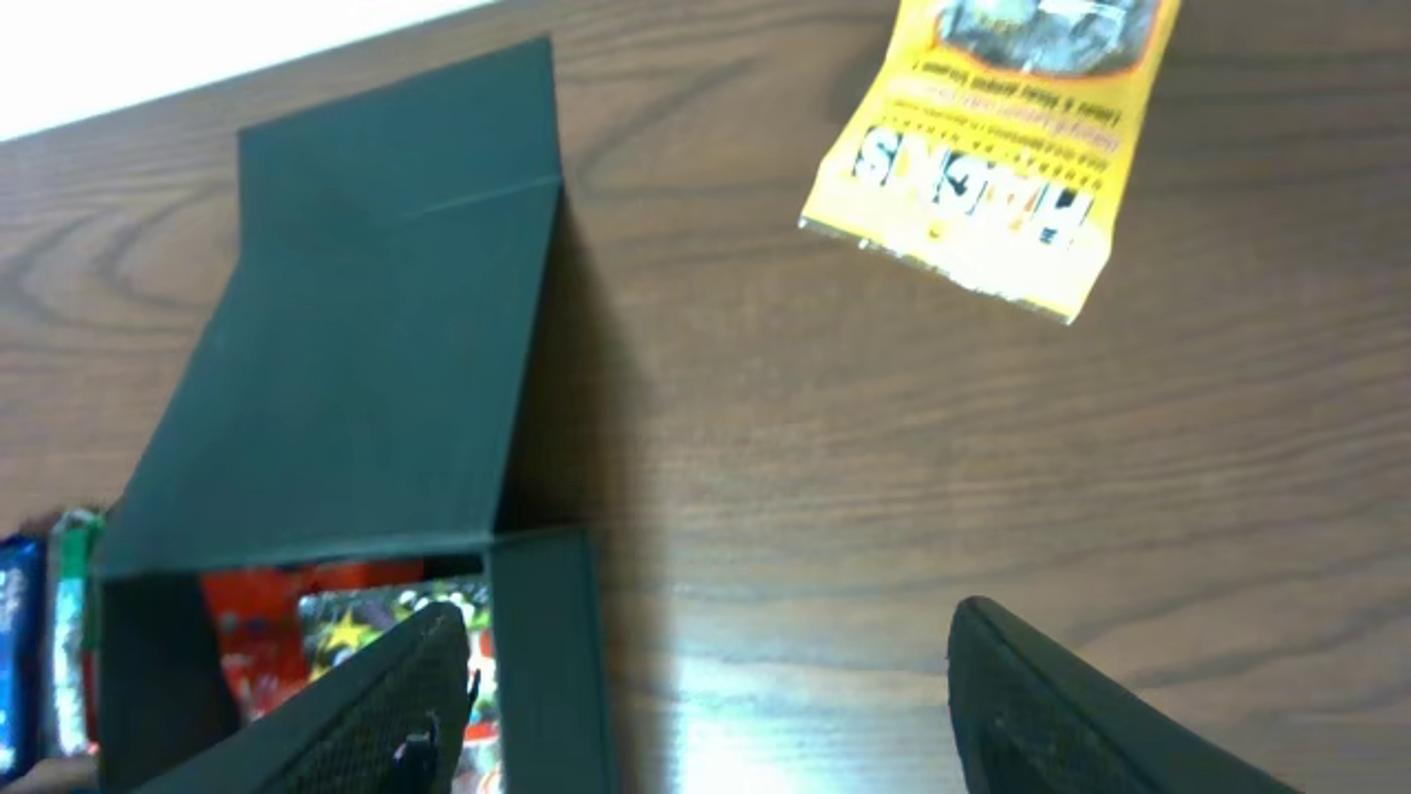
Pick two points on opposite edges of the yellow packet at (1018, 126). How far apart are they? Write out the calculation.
Real size ≈ 10.0 cm
Edges: (877, 79), (1130, 163)
Size in the image = √((1130 - 877)² + (163 - 79)²) = 267 px
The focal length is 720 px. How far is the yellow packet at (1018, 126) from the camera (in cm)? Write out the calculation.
Depth = focal length · real size / size in the image = 720 · 10.0 / 267 = 27.0 cm
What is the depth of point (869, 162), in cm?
28.6
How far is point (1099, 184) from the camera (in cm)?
25.8
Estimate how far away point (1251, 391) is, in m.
0.26
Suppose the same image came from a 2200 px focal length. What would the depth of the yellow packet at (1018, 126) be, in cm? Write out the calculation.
Depth = focal length · real size / size in the image = 2200 · 10.0 / 267 = 82.4 cm
